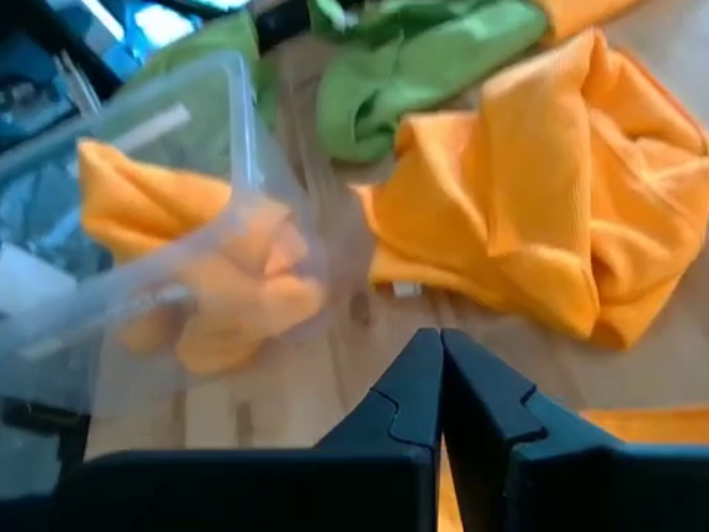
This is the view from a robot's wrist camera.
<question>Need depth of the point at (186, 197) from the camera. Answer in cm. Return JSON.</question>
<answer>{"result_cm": 32.6}</answer>
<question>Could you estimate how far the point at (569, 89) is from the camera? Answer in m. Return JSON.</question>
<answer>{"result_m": 0.316}</answer>
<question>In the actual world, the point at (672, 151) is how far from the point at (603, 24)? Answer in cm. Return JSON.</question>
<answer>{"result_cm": 19.4}</answer>
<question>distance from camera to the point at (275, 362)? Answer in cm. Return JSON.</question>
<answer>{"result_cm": 37.3}</answer>
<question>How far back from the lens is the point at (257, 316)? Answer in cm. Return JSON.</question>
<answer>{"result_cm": 34.5}</answer>
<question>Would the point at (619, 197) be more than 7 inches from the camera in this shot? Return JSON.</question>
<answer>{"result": true}</answer>
